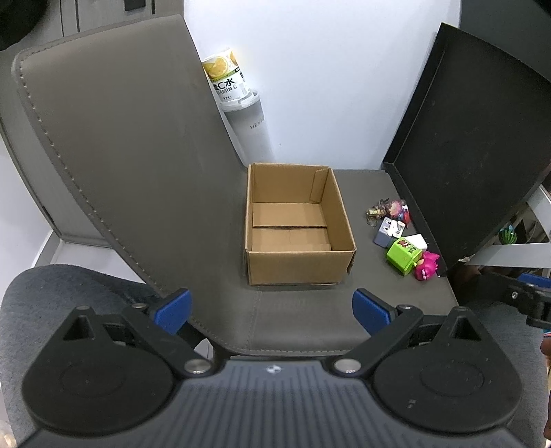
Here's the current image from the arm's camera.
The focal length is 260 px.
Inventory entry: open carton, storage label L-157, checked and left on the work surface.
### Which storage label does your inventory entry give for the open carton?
The storage label for the open carton is L-157.

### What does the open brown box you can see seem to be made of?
Cardboard

### ok so the spot at [221, 207] and the empty cardboard box at [298, 265], which one is further away from the camera in this shot
Reply in plain English.
The spot at [221, 207] is more distant.

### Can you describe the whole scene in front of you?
I see a dark grey surface with stitched edges, with an open brown box in the middle and a cluster of small colourful items, including green and pink ones, to its right. A pale cylindrical container with a yellow and white top part stands towards the back, in front of a white background. My two dark gripper fingers with blue tips are at the bottom of the view.

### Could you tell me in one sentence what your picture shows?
It shows my open gripper facing a grey surface that holds an open brown box, a few small colourful objects and a pale cylindrical container.

